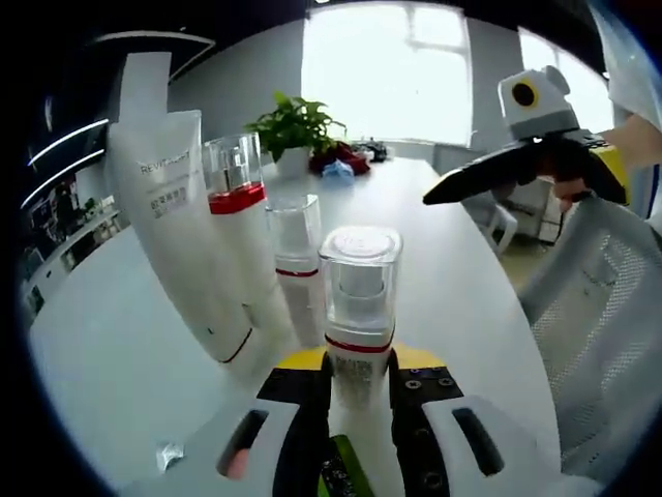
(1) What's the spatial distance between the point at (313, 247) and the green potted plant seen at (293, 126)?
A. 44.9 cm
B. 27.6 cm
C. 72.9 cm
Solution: C
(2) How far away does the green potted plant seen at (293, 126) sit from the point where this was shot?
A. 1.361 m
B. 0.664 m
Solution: B
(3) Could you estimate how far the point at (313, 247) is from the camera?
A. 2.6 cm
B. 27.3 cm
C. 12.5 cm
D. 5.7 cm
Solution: C
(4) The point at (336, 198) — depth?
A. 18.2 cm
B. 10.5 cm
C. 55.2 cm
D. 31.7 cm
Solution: C
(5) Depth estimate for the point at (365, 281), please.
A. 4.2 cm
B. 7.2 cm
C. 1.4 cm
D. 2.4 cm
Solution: B
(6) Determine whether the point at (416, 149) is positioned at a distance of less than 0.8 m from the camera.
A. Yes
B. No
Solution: B
